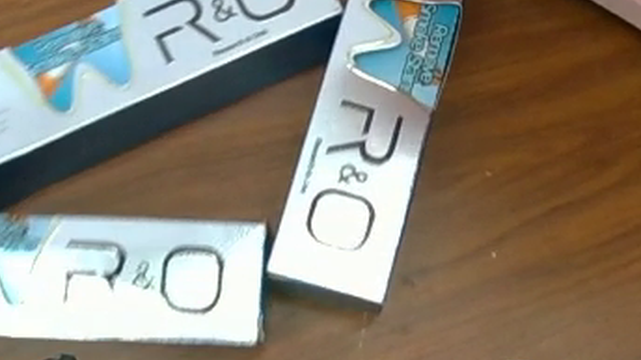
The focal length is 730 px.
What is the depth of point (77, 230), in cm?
27.9
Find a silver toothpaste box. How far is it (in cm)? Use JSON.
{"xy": [340, 234], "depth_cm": 28.3}
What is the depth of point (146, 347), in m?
0.311
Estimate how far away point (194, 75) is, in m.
0.293
